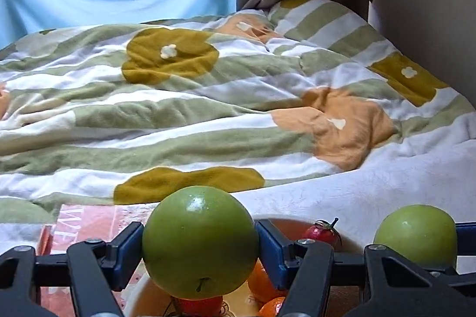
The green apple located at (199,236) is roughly 4.8 cm across.
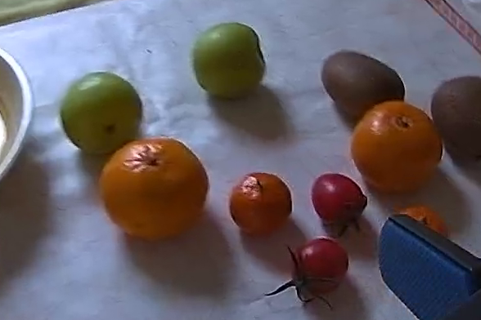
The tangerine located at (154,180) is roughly 6.1 cm across.
